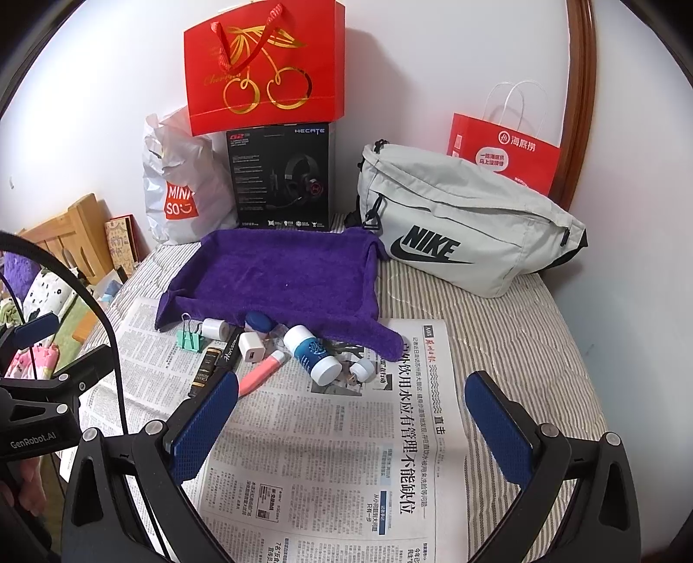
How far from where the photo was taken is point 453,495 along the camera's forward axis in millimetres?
202

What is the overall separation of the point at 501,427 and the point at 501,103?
63.3cm

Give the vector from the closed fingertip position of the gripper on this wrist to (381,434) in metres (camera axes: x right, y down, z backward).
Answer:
(0.028, 0.109, -0.124)

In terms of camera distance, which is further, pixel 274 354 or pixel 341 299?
pixel 341 299

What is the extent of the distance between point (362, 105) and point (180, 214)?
43.7 centimetres

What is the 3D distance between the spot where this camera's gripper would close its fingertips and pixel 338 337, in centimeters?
21.8

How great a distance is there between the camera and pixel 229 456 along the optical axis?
22.4cm

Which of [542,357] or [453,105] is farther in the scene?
[453,105]

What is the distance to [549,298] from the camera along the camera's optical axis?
0.429 m

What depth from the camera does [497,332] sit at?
1.203ft

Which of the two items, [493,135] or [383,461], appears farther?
[493,135]

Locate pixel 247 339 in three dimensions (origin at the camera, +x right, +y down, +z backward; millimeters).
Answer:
(-131, 54, -311)

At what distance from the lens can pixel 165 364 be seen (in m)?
0.302

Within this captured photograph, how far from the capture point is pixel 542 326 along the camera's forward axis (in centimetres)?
37.6

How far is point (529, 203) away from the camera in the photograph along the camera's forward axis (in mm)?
322

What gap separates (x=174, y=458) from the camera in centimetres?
5.4

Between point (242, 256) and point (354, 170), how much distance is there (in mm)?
306

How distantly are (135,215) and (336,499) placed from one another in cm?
95.0

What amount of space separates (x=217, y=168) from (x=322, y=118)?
24.1cm

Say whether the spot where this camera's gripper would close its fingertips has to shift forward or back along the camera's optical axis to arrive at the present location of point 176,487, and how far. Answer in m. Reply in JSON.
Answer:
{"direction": "back", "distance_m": 0.088}

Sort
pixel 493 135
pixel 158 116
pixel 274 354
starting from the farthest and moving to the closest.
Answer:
1. pixel 158 116
2. pixel 493 135
3. pixel 274 354

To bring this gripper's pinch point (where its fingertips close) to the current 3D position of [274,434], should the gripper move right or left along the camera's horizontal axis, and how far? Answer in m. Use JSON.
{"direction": "left", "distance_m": 0.086}

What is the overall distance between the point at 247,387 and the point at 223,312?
0.120 meters

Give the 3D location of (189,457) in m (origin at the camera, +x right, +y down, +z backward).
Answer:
(-0.052, 0.051, -0.061)

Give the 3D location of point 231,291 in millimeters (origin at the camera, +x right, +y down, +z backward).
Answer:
(-202, -8, -408)

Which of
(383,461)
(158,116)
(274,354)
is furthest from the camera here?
(158,116)

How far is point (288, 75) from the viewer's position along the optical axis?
0.320m
